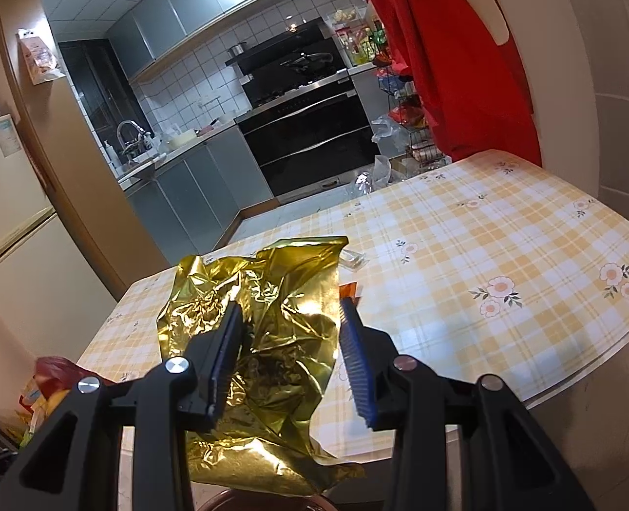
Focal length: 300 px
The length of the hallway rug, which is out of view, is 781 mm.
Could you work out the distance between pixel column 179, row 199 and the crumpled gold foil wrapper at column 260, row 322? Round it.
1.9 meters
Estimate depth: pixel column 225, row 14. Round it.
1.7 meters
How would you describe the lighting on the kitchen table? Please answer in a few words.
Bright and fairly even
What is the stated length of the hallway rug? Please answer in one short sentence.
The hallway rug is 781 mm long.
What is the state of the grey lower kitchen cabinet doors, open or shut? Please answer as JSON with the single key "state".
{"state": "shut"}
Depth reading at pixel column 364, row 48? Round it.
1.7 meters
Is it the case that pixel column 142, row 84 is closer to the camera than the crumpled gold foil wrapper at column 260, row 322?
no
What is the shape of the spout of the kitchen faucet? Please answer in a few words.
Curved, like an arch
